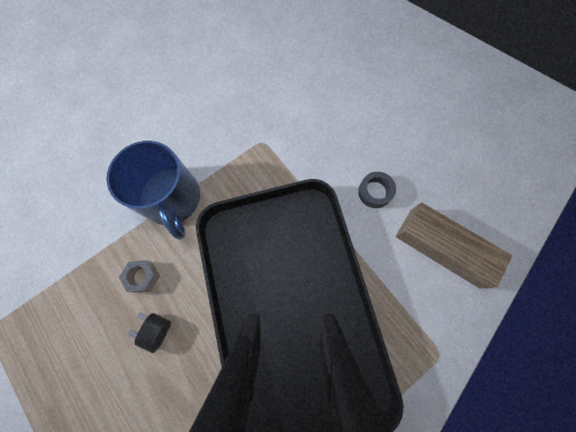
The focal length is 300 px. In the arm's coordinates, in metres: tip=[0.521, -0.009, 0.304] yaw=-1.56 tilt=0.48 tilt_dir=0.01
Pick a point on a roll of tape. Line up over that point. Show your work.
Roll of tape: at (383, 181)
Going straight down, the gripper lands at: (290, 307)
Error right in the image ≈ 0.132 m
Error up in the image ≈ 0.171 m
Image right, in the arm's axes = (cos(yaw), sin(yaw)) = (cos(-1.56), sin(-1.56)) = (0.011, -1.000)
Image up, in the arm's axes = (-sin(yaw), cos(yaw)) = (1.000, 0.011)
Move = error right × image right + error up × image up = 0.132 × (0.011, -1.000) + 0.171 × (1.000, 0.011) = (0.172, -0.130) m
Target = tip + move = (0.521, -0.009) + (0.172, -0.130) = (0.693, -0.139) m
Length of the move = √(0.172² + (-0.130)²) = 0.216 m
Lined up before the move (within 0.02 m)? 0.216 ≥ 0.02, so no
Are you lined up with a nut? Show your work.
Nut: at (131, 276)
Going straight down, the gripper lands at: (290, 307)
Error right in the image ≈ -0.210 m
Error up in the image ≈ 0.040 m
Image right, in the arm's axes = (cos(yaw), sin(yaw)) = (cos(-1.56), sin(-1.56)) = (0.011, -1.000)
Image up, in the arm's axes = (-sin(yaw), cos(yaw)) = (1.000, 0.011)
Move = error right × image right + error up × image up = -0.210 × (0.011, -1.000) + 0.040 × (1.000, 0.011) = (0.038, 0.210) m
Target = tip + move = (0.521, -0.009) + (0.038, 0.210) = (0.559, 0.201) m
Length of the move = √(0.038² + 0.210²) = 0.213 m
Lined up (within 0.02 m)? 0.213 ≥ 0.02, so no
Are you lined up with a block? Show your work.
Block: at (453, 246)
Going straight down, the gripper lands at: (290, 307)
Error right in the image ≈ 0.204 m
Error up in the image ≈ 0.073 m
Image right, in the arm's axes = (cos(yaw), sin(yaw)) = (cos(-1.56), sin(-1.56)) = (0.011, -1.000)
Image up, in the arm's axes = (-sin(yaw), cos(yaw)) = (1.000, 0.011)
Move = error right × image right + error up × image up = 0.204 × (0.011, -1.000) + 0.073 × (1.000, 0.011) = (0.075, -0.203) m
Target = tip + move = (0.521, -0.009) + (0.075, -0.203) = (0.596, -0.212) m
Length of the move = √(0.075² + (-0.203)²) = 0.216 m
Lined up (within 0.02 m)? 0.216 ≥ 0.02, so no
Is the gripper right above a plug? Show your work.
Plug: at (151, 332)
Going straight down, the gripper lands at: (290, 307)
Error right in the image ≈ -0.167 m
Error up in the image ≈ -0.027 m
Image right, in the arm's axes = (cos(yaw), sin(yaw)) = (cos(-1.56), sin(-1.56)) = (0.011, -1.000)
Image up, in the arm's axes = (-sin(yaw), cos(yaw)) = (1.000, 0.011)
Move = error right × image right + error up × image up = -0.167 × (0.011, -1.000) + (-0.027) × (1.000, 0.011) = (-0.029, 0.167) m
Target = tip + move = (0.521, -0.009) + (-0.029, 0.167) = (0.492, 0.158) m
Length of the move = √((-0.029)² + 0.167²) = 0.169 m
Lined up (within 0.02 m)? 0.169 ≥ 0.02, so no
